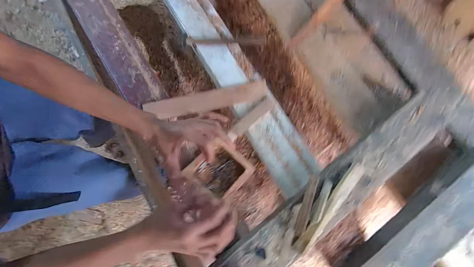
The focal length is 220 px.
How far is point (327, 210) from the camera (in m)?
0.559
